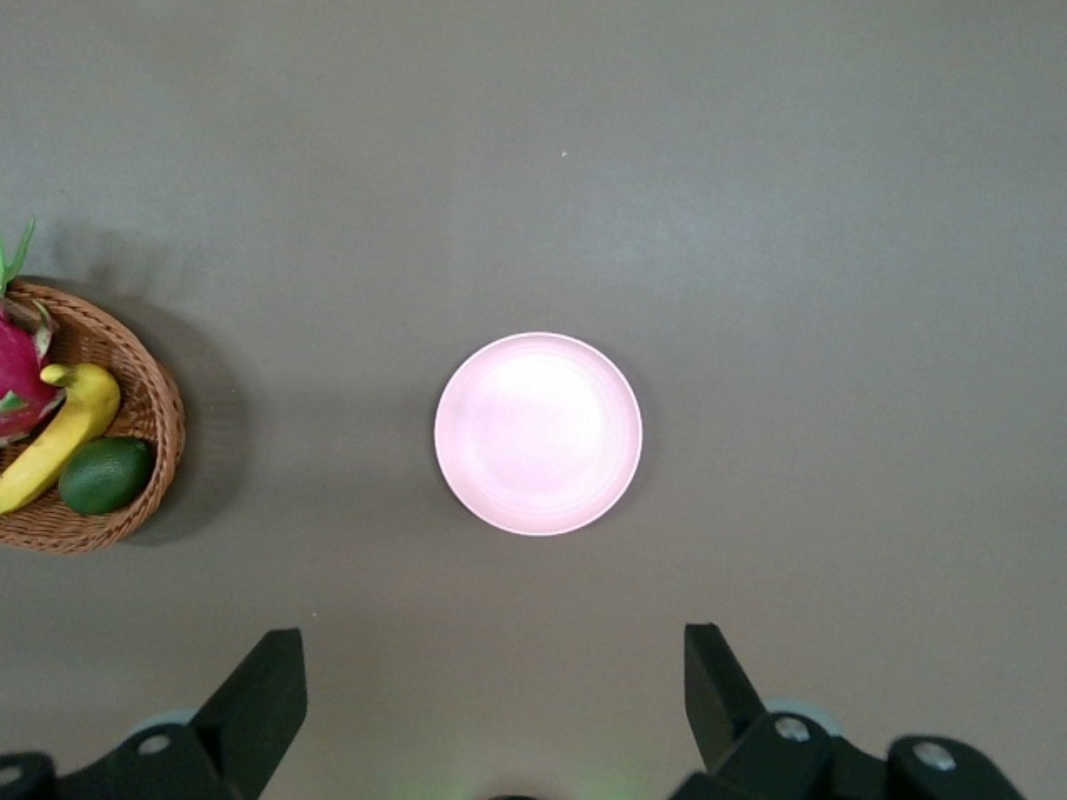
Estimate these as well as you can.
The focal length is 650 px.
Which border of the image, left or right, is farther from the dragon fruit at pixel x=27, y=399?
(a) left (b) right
(b)
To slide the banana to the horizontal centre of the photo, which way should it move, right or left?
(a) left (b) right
(b)
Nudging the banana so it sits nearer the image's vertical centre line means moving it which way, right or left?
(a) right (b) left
(a)
